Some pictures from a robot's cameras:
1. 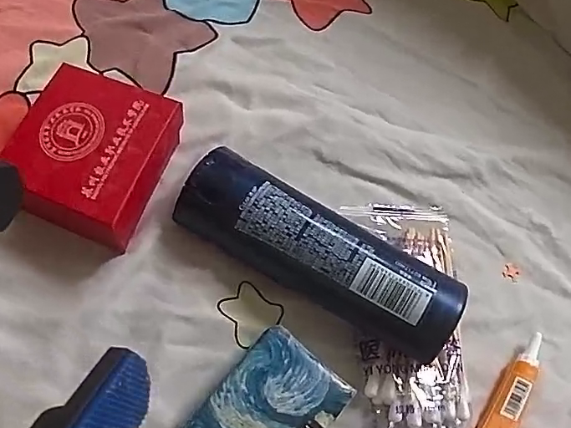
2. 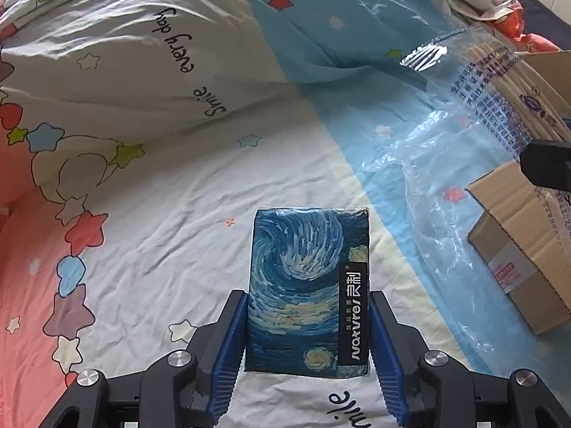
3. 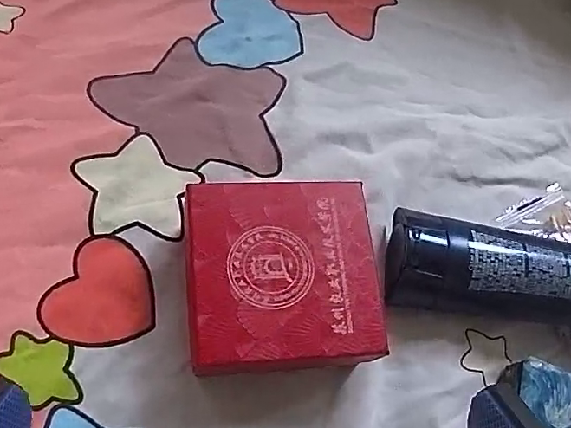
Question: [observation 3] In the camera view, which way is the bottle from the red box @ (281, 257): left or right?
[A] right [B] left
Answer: A

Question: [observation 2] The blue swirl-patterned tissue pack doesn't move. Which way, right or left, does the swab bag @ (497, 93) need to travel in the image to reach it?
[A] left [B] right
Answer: A

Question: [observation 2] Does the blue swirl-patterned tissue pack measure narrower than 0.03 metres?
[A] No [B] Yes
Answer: A

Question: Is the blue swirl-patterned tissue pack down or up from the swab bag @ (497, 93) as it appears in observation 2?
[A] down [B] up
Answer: A

